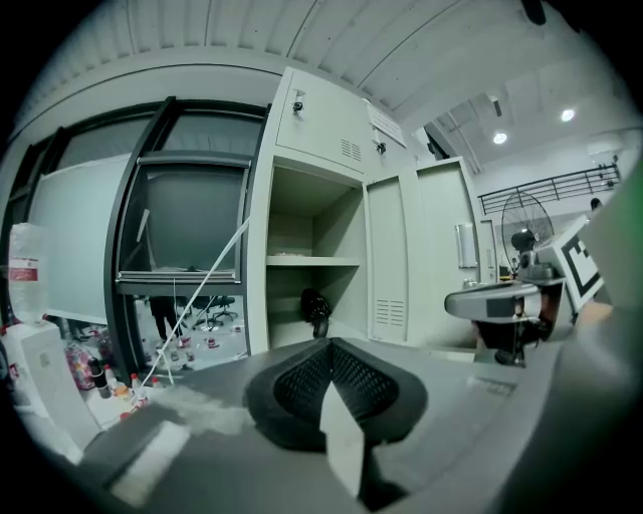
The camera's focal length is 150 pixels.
The estimated depth of the point at column 444, row 197 from the camera is 265 mm.
Out of the point at column 310, row 278 and the point at column 297, row 188, closest to the camera is the point at column 297, row 188.
The vector from the point at column 444, row 197 to the point at column 310, row 278 has a length of 594 mm.
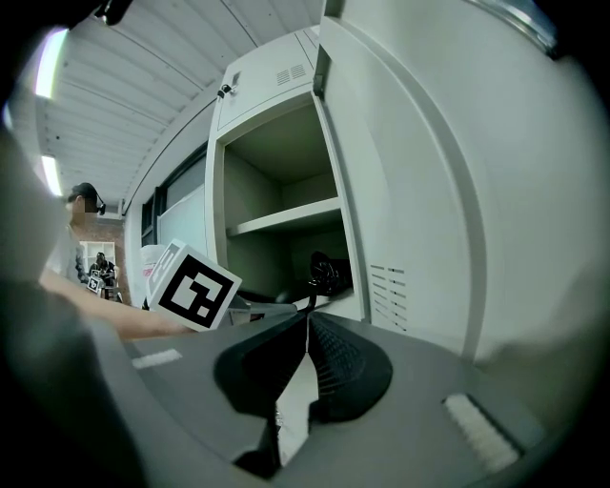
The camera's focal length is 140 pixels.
The estimated depth of the point at column 313, row 241 from the camera is 599 mm.
Out of the point at column 312, row 158 and the point at column 316, row 134, closest to the camera is the point at column 316, row 134.
The vector from the point at column 312, row 158 to the point at column 249, row 123 has a length of 244 mm.
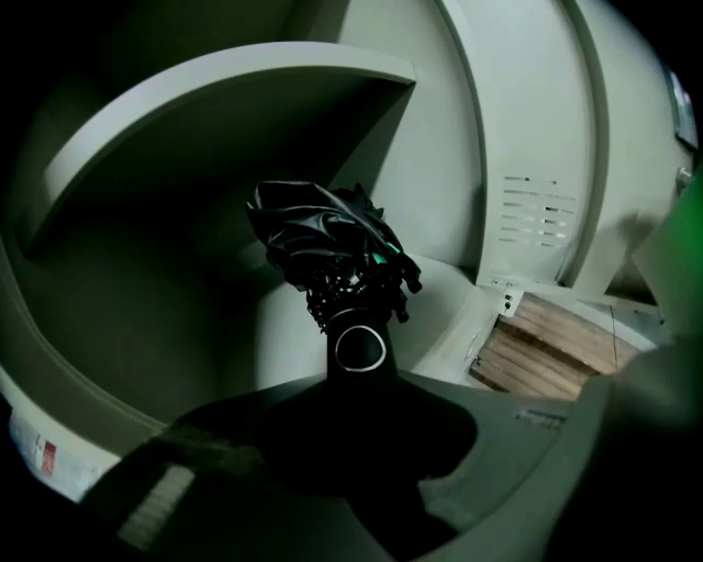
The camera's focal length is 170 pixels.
The estimated depth of the point at column 477, row 197 from the camera is 124 mm.
Out of the point at column 495, row 259 and the point at column 236, row 266, closest to the camera is the point at column 495, row 259.
The vector from the point at column 498, row 187 to the point at column 495, row 259 has a length of 69 mm.
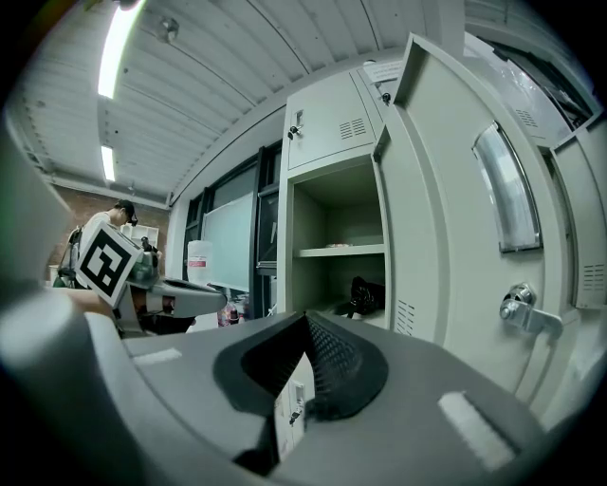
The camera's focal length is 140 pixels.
The estimated depth of the umbrella @ column 365, row 296 from the camera is 396 mm.
Out of the point at column 376, row 214 and the point at column 258, row 174, closest to the camera is the point at column 376, row 214.
The vector from the umbrella @ column 365, row 296 to the point at column 258, row 174 has a length of 1643 mm.
